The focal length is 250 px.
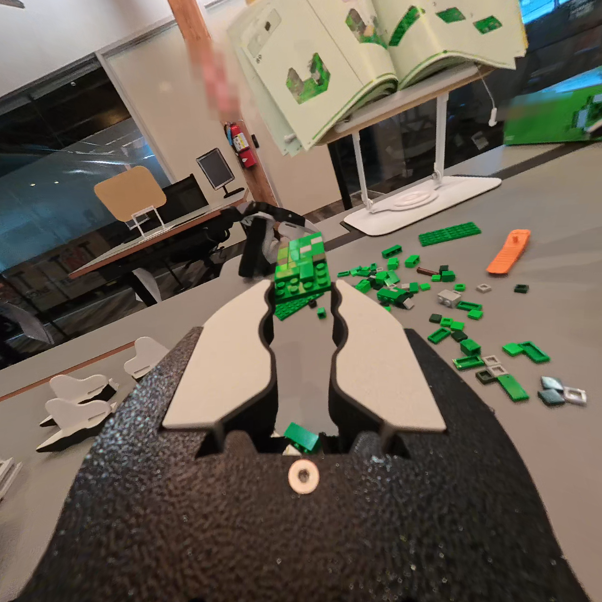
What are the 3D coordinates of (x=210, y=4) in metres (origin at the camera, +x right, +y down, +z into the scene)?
(-0.948, -3.095, 2.637)

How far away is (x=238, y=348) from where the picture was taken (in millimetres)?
85

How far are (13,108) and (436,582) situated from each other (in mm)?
4918

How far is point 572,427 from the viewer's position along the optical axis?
0.412 feet

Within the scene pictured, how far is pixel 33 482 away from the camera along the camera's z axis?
269 millimetres

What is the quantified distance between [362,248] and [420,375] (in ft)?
1.079

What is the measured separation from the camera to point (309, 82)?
32.7cm

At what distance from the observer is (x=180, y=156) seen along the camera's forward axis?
10.634 ft

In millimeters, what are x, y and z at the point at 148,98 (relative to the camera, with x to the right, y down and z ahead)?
(-1778, -2355, 2939)

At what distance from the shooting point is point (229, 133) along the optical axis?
81.14 inches

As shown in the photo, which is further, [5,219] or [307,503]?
[5,219]

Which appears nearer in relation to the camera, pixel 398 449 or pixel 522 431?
pixel 398 449

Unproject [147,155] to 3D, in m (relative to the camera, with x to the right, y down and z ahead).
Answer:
(-2.008, -1.909, 3.311)

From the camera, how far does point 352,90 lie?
0.309 meters

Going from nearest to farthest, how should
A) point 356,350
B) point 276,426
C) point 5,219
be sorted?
point 356,350
point 276,426
point 5,219

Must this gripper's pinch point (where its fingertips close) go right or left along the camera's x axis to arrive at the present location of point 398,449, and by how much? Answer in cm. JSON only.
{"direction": "right", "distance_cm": 2.3}

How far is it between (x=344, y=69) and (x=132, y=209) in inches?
67.08

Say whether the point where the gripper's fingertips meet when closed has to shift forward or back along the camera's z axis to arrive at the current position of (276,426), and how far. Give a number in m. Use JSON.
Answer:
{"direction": "forward", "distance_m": 0.042}

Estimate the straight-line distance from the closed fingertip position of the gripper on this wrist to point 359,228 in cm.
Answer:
34.1

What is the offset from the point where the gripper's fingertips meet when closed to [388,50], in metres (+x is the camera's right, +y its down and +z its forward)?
(0.117, -0.325, 0.194)

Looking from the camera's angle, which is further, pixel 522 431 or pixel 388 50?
pixel 388 50

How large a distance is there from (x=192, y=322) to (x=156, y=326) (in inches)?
4.57

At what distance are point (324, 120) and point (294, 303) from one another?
0.242 metres

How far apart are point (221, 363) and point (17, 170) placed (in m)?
5.001

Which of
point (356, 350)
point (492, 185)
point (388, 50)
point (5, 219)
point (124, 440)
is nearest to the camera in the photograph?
point (124, 440)

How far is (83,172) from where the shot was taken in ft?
10.833

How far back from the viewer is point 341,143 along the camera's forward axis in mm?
3464
